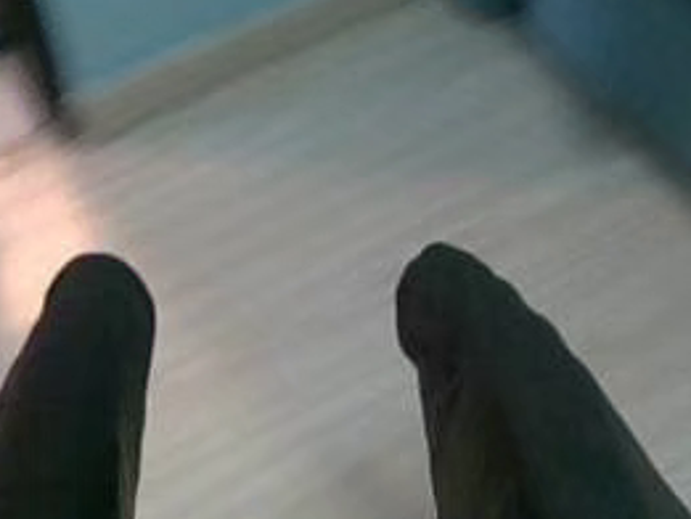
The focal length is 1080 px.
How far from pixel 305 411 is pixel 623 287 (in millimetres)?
286

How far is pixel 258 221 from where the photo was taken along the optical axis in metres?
0.974

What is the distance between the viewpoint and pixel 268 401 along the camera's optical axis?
0.883m

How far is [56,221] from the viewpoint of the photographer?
3.237ft

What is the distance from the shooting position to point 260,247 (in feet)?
3.143

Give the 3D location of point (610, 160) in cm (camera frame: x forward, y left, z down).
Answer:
(101.0, -23.6, -9.2)

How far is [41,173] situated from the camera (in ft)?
3.358

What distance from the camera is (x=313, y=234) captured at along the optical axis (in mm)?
965

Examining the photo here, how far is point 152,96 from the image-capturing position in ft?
3.432

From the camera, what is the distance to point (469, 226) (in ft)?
3.187

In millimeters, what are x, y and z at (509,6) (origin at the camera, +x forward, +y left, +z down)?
(1058, -158, -247)

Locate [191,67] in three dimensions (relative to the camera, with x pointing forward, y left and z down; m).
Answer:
(1.046, 0.151, -0.189)

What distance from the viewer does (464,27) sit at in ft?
3.615
